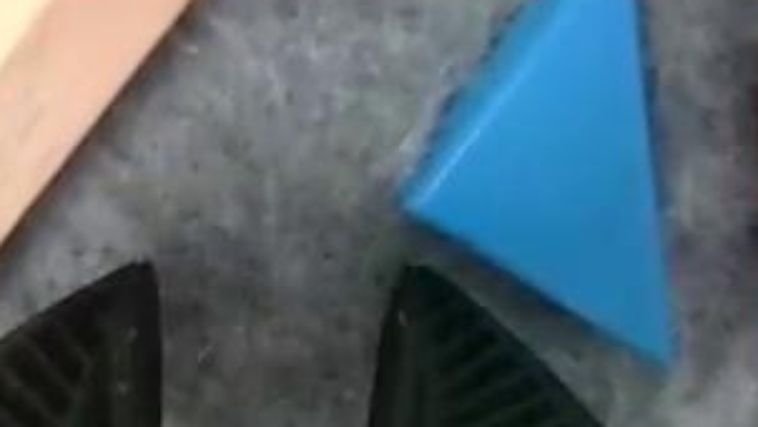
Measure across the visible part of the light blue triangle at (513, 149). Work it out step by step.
Real size ≈ 2.1 cm
Opposite edges: (425, 159), (647, 136)
Size in the image = √((647 - 425)² + (159 - 136)²) = 223 px
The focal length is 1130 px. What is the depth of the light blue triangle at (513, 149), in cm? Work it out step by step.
Distance = focal length × real size / size in the image = 1130 × 2.1 / 223 = 10.6 cm
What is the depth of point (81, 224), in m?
0.117
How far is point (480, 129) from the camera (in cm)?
10.8
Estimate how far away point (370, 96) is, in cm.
11.5
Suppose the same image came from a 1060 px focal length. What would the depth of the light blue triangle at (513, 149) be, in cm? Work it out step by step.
Distance = focal length × real size / size in the image = 1060 × 2.1 / 223 = 10.0 cm
